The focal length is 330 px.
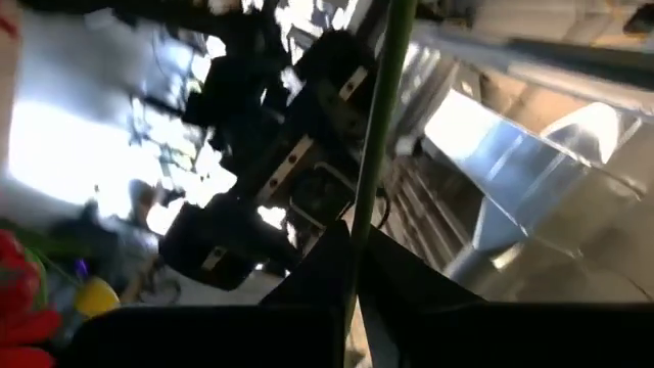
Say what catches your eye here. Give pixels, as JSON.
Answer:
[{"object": "thin green stem", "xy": [380, 122]}]

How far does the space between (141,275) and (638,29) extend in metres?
4.339

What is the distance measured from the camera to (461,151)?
98.32 inches

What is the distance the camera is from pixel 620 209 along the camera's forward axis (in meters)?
1.560

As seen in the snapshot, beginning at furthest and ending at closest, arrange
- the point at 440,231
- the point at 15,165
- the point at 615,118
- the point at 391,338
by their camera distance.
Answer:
the point at 440,231, the point at 15,165, the point at 615,118, the point at 391,338

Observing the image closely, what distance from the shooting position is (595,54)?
4.430 ft

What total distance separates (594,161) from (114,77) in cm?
332.9

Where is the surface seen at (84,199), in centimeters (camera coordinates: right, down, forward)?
(-232.3, 17.9, 317.6)

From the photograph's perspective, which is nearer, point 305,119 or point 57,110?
point 305,119

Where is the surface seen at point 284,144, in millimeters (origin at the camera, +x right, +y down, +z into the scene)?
(-26, -24, 215)

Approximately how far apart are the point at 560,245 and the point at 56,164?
10.928 feet

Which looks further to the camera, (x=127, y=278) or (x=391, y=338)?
(x=127, y=278)

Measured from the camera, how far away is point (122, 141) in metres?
3.452

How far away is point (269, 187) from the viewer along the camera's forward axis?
0.721ft

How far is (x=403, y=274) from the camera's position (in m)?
0.070

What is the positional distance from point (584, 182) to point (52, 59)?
9.770 ft

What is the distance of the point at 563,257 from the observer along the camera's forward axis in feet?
5.451

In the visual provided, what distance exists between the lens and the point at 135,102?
3.323 m
